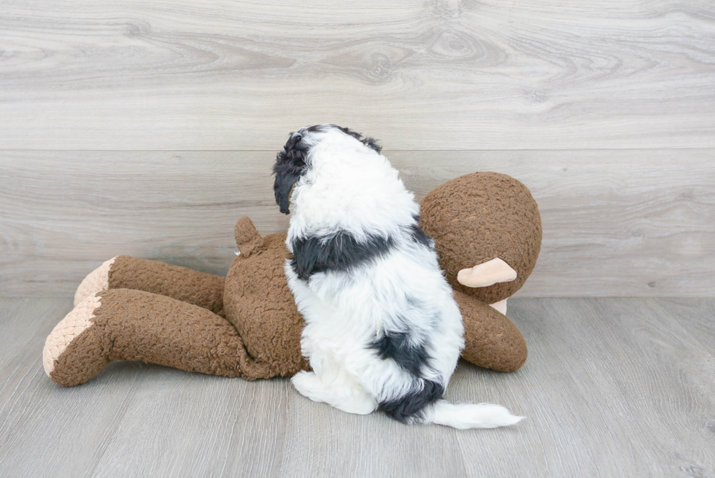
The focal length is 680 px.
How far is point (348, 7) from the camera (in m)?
0.75
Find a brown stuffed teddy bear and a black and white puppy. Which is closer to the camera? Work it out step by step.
Brown stuffed teddy bear: pixel (265, 301), depth ≈ 67.7 cm
Black and white puppy: pixel (368, 284), depth ≈ 61.0 cm
Compare the depths: 61.0 < 67.7
Closer to the camera: black and white puppy
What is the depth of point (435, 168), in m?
0.80
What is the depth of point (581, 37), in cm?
76.8
